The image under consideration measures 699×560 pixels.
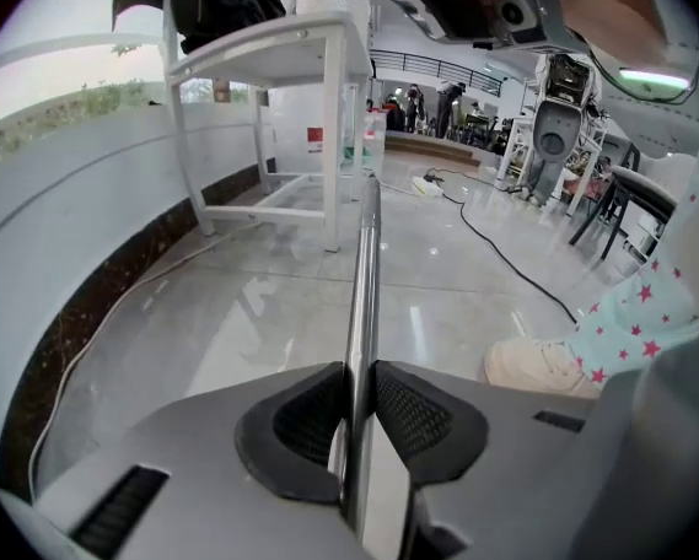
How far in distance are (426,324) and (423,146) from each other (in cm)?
282.4

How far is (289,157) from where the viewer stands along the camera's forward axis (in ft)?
2.192

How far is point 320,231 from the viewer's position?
0.458 metres

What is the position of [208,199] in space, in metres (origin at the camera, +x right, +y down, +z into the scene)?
(-0.500, -0.277, 0.530)

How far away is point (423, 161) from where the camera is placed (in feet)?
5.038

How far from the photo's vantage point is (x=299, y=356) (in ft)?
0.755

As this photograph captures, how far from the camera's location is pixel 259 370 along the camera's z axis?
213 mm

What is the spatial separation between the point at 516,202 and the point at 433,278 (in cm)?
106.2

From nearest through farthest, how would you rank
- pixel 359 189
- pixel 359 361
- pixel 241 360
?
pixel 359 361
pixel 241 360
pixel 359 189

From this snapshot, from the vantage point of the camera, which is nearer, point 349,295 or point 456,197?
point 349,295

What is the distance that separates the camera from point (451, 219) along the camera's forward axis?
1.764 ft

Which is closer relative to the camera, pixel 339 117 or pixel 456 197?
pixel 339 117

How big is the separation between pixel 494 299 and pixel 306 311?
340 mm

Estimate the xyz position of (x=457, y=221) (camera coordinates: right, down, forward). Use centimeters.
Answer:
(34.9, -18.7, 52.7)

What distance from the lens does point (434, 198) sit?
2.235ft

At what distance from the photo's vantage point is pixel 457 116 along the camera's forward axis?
243.2 centimetres

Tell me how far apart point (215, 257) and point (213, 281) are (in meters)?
0.089

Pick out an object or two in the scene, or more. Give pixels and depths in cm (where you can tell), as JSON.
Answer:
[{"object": "black cable", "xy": [505, 259]}, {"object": "white metal-framed table", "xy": [331, 119], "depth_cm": 23.2}, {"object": "dark skirting band", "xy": [97, 307]}]
